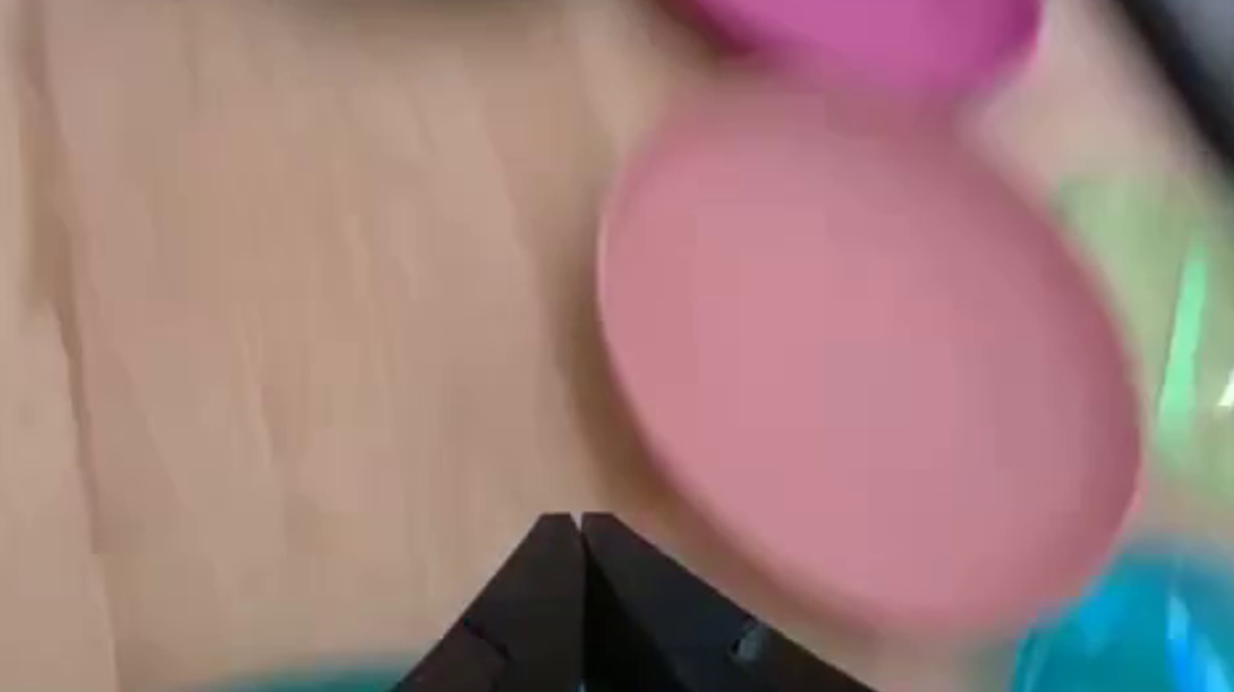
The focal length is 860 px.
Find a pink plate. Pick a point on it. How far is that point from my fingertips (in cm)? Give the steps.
Where the fingertips would meet: pixel (574, 546), depth ≈ 10.9 cm
Pink plate: pixel (871, 364), depth ≈ 29.9 cm
Ahead = object depth − fingertip depth = 29.9 − 10.9 = 19.0 cm
Right of the fingertips ≈ 12.2 cm
Down from the fingertips ≈ -3.1 cm
Straight-line distance = √(ahead² + right² + down²) = √(19.0² + 12.2² + (-3.1)²) = 22.8 cm
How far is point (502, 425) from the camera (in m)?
0.256
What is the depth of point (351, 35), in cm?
30.2
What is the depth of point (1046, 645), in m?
0.268
